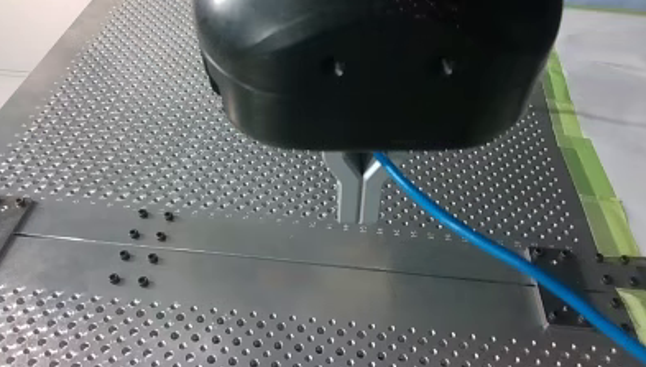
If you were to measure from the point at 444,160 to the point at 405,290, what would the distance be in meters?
0.221

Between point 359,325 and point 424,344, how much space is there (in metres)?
0.066

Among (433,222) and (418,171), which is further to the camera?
(418,171)

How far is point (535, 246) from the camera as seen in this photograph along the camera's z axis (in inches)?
22.89

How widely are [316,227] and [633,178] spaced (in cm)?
44.0

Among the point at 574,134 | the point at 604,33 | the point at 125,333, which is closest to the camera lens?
the point at 125,333

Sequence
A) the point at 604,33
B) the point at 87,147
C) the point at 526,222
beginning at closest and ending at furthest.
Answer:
the point at 526,222 < the point at 87,147 < the point at 604,33

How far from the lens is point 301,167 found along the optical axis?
654 millimetres

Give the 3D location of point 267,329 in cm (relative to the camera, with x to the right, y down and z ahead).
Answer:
(-5.5, 14.4, 48.8)

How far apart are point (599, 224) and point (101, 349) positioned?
0.574 m

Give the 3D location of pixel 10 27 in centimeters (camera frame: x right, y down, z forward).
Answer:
(-59.4, -29.7, 95.4)

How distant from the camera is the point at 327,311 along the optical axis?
0.507 m

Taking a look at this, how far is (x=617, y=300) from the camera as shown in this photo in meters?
0.534

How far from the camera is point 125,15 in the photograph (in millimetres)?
897

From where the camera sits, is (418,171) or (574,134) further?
(574,134)

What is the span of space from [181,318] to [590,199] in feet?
1.697

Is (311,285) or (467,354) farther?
(311,285)

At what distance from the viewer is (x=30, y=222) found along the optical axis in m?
0.562

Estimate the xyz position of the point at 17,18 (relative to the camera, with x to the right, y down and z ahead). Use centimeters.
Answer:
(-59.3, -31.9, 97.4)

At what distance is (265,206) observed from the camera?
0.601 m

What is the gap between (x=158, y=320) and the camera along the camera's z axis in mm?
489

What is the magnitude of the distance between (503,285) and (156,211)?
1.315ft

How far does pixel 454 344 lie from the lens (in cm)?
49.0
